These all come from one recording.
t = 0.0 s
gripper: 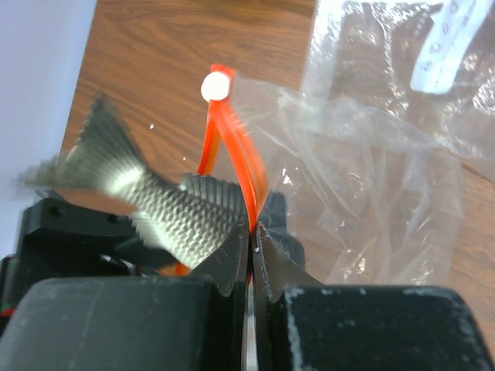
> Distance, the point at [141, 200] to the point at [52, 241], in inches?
approximately 2.6 inches
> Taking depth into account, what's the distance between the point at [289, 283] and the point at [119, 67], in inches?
approximately 22.5 inches
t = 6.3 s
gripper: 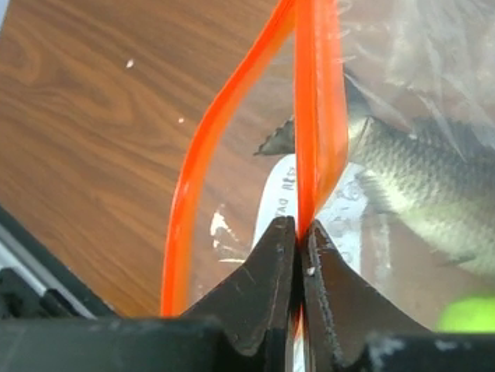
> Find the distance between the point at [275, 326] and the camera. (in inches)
approximately 3.1 inches
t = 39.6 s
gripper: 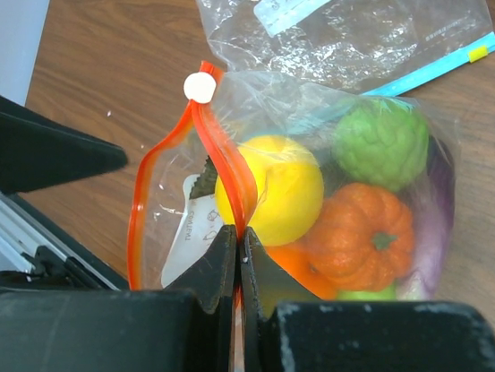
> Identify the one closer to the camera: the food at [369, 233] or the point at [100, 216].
the food at [369, 233]
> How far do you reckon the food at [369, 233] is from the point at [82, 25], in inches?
approximately 21.8 inches
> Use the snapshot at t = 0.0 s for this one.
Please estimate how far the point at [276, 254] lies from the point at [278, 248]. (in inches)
approximately 0.3 inches
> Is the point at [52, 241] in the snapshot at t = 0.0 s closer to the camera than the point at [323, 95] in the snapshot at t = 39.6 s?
yes
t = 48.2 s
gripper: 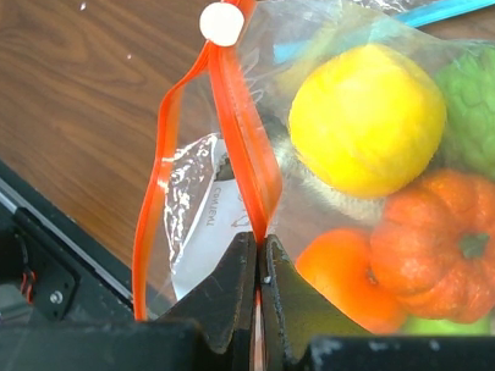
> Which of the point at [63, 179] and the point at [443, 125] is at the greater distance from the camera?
the point at [63, 179]
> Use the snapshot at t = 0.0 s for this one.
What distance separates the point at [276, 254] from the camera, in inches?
approximately 3.9 inches
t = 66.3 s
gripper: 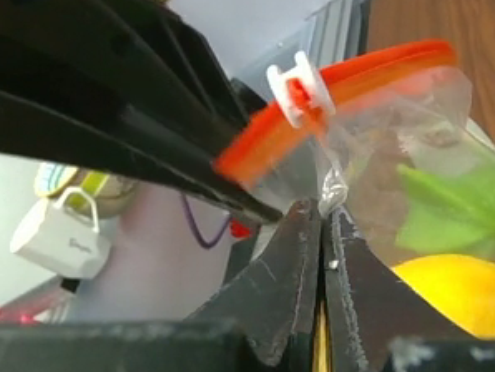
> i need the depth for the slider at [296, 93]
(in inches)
approximately 5.9 inches
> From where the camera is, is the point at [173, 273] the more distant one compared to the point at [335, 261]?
yes
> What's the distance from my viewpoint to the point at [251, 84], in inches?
approximately 35.8 inches
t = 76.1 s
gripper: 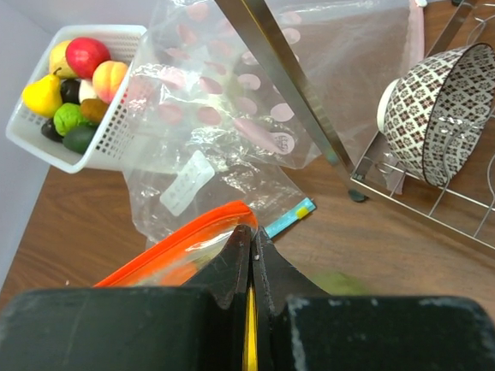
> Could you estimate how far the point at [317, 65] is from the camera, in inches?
approximately 14.9 inches
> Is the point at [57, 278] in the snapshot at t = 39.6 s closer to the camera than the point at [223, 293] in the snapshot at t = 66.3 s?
no
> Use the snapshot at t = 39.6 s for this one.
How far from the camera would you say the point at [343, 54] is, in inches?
approximately 13.3 inches
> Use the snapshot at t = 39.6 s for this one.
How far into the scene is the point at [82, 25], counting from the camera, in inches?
approximately 22.1 inches
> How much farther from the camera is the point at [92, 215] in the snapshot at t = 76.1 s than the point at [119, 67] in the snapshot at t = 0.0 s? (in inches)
3.7 inches
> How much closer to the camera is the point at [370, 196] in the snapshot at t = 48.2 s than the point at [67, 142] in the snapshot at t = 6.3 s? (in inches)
13.3 inches
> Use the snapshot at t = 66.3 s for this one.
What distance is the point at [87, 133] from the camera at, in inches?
approximately 8.0 inches
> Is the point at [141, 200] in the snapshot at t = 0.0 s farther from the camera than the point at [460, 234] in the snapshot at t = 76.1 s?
no
